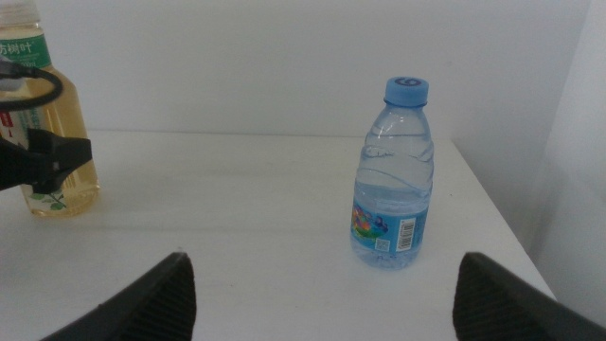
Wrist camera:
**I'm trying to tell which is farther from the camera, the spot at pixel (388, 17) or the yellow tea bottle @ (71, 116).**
The spot at pixel (388, 17), by depth.

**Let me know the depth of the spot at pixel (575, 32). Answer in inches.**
Estimated at 22.3 in.

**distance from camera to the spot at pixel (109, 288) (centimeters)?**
Approximately 35.1 cm.

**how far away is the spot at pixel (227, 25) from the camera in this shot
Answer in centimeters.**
I'd say 57.1 cm.

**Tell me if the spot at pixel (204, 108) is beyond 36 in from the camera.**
no

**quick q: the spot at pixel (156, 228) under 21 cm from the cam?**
no

